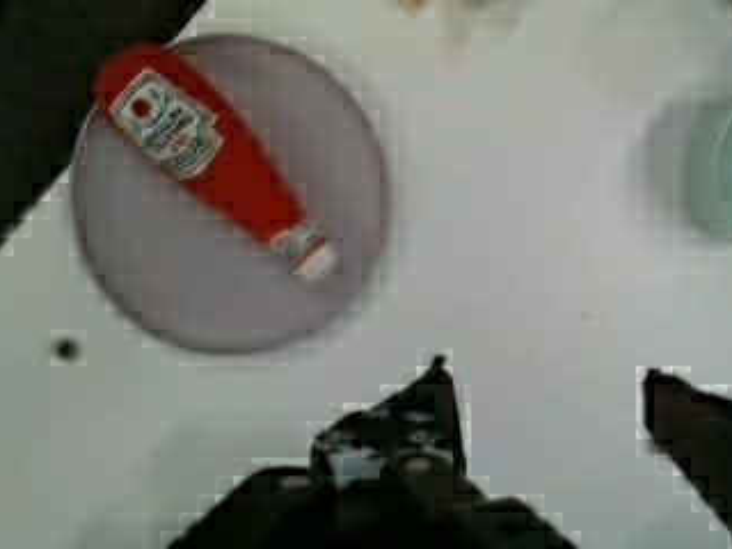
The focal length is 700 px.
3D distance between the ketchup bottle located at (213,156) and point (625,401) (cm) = 37
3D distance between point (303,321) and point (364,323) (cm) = 5
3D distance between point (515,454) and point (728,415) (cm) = 44
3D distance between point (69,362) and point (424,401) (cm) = 50
